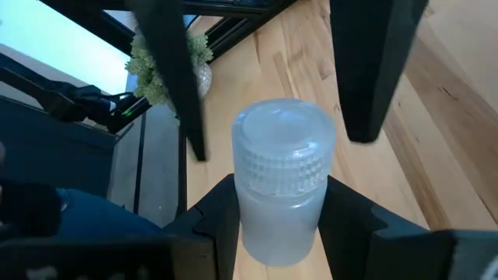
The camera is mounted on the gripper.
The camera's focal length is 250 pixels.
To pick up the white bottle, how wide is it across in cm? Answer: 3.0cm wide.
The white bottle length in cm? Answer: It's 6.5cm long.
